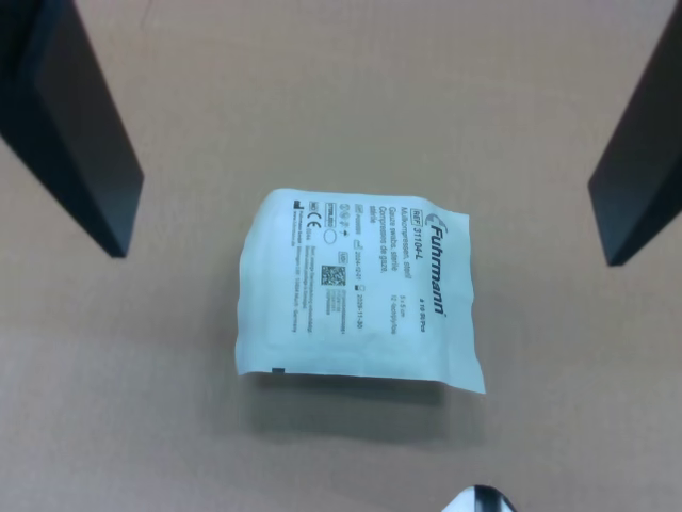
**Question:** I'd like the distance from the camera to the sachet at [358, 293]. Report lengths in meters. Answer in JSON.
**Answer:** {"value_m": 0.218}

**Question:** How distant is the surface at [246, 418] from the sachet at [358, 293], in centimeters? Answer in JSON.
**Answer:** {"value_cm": 5.8}

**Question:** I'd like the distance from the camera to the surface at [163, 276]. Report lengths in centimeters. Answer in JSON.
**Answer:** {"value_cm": 24.6}

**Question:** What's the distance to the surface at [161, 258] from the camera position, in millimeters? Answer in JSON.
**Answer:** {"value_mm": 250}

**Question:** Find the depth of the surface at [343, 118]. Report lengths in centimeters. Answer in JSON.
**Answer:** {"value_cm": 29.5}

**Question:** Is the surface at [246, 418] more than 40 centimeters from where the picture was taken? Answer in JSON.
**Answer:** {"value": false}

